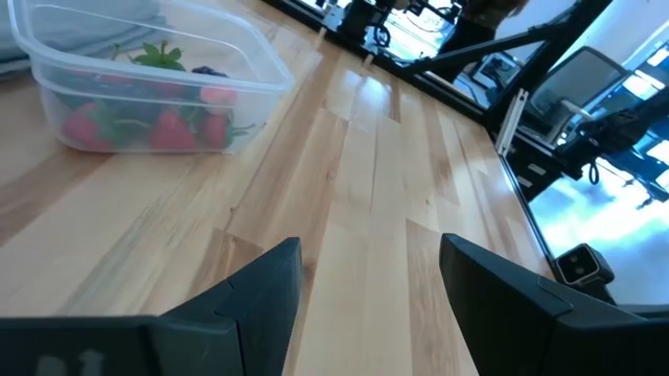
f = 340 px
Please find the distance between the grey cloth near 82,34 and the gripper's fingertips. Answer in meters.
0.310 m
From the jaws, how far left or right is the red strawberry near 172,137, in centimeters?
left 13.7 cm
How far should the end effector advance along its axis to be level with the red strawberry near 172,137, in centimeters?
16.0 cm
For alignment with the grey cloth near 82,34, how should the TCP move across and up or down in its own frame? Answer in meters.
left 0.219 m / up 0.082 m
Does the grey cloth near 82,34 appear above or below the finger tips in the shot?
above
